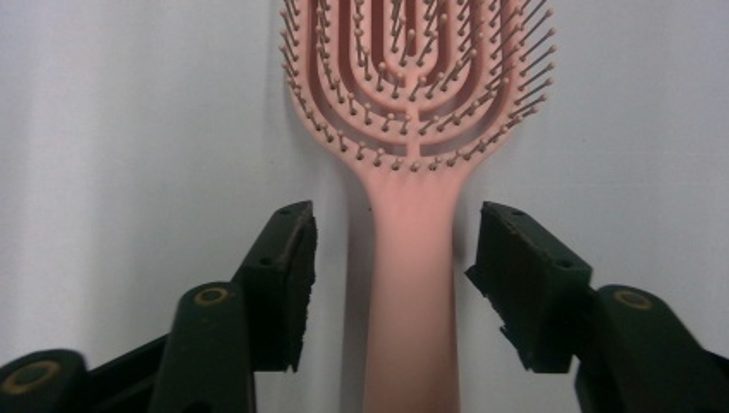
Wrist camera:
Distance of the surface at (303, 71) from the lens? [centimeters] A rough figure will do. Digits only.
10
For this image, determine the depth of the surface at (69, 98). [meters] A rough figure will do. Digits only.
0.12
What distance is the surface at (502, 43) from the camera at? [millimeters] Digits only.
93
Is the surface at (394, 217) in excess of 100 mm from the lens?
no
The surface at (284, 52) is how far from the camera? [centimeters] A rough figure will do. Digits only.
11
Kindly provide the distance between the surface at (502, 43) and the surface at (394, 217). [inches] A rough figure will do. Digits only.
2
